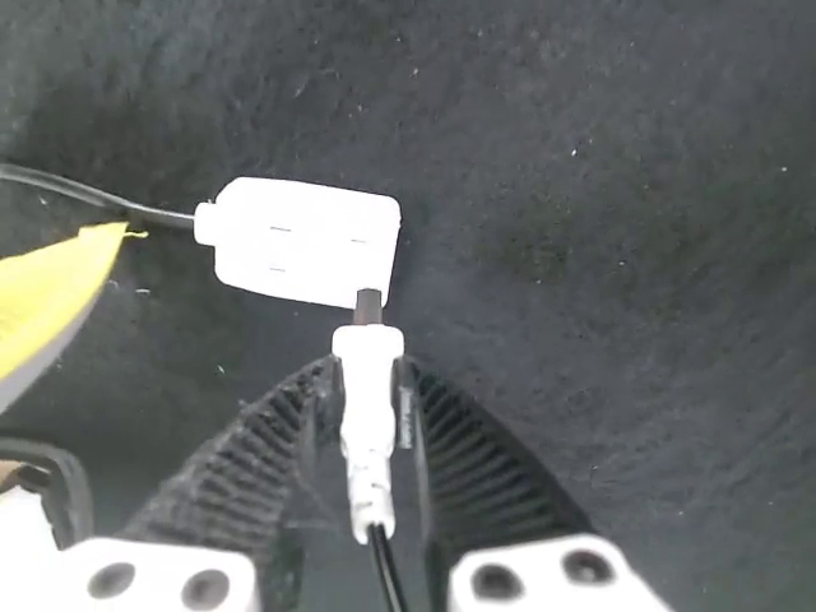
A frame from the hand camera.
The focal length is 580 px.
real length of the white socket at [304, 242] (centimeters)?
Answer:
Around 5.7 centimeters
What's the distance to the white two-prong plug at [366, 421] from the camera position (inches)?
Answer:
Around 4.9 inches
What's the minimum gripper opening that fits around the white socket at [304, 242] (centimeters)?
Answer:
Around 3.4 centimeters
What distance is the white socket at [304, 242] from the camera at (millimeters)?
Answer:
Around 158 millimeters
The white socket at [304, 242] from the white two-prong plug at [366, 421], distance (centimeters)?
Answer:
Around 5.7 centimeters
